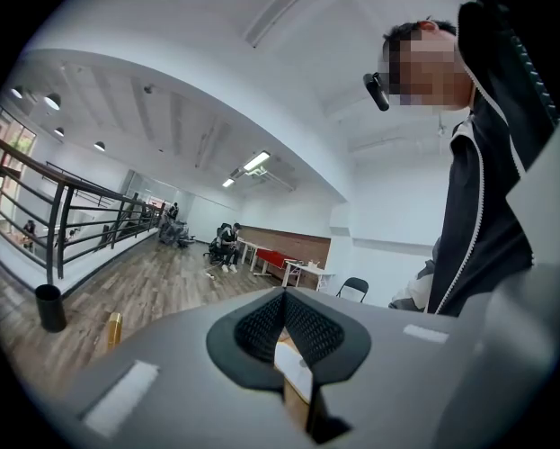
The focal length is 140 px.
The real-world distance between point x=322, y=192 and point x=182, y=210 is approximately 5.60 m.
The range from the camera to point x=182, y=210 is 5.09 m.
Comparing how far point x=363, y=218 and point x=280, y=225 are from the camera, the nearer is point x=363, y=218.
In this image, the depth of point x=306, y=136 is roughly 1.63 m.
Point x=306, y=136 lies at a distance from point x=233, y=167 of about 3.88 m.
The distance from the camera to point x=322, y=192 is 3.28 m.
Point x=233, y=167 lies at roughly 4.73 m from the camera.
